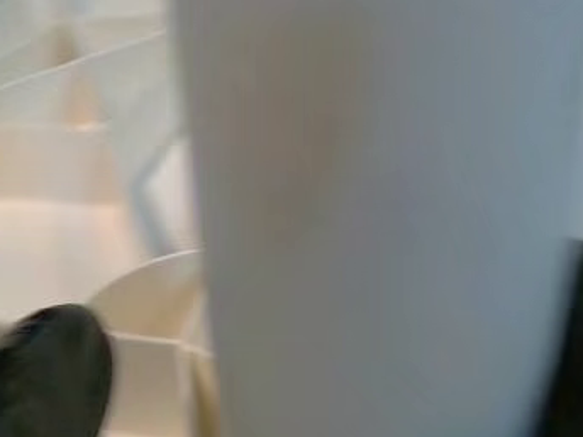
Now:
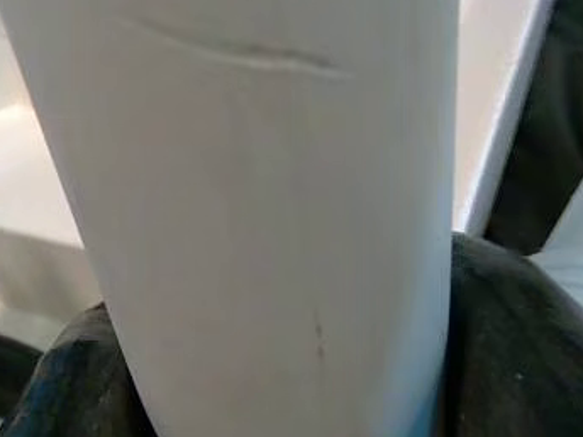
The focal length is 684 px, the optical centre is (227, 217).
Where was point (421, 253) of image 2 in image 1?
[549, 252]
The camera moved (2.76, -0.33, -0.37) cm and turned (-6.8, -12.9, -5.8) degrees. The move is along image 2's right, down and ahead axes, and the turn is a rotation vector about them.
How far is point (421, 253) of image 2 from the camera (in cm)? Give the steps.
Match in image 1: (549, 252)
Lens distortion: small
Without the rotation = (549, 252) rotated by (6.8, 12.9, 5.8) degrees = (760, 215)
Disparity in x = 760 - 421 = 339 px
Pixels from centre = 760 - 227 = 533 px
Depth = (focal length * move right - pixels from centre * move ahead) / disparity = (684 * 2.76 - 533 * (-0.37)) / 339 = (1887.84 - (-197.21)) / 339 = 2085.05 / 339 = 6.2 cm
